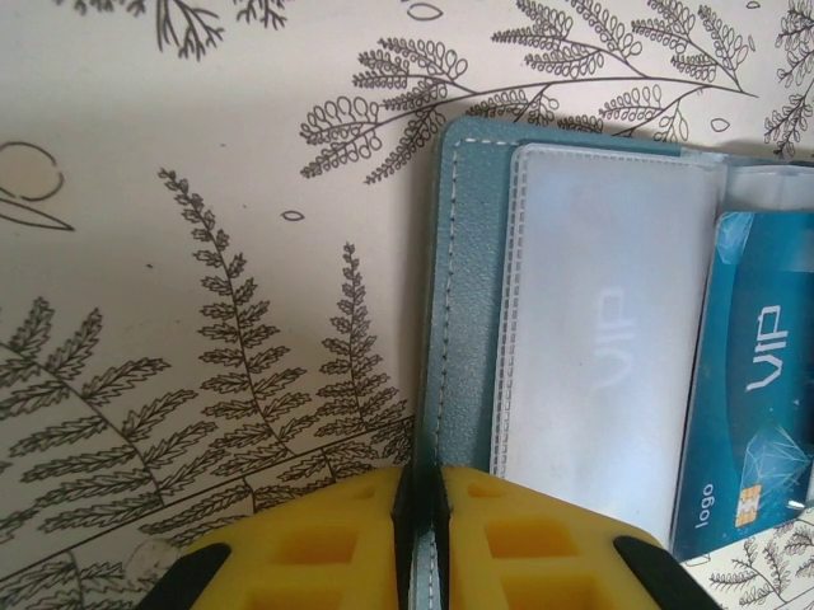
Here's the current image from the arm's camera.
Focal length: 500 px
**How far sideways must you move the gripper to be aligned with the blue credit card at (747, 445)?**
right: 0.081 meters

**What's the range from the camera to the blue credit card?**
0.120 meters

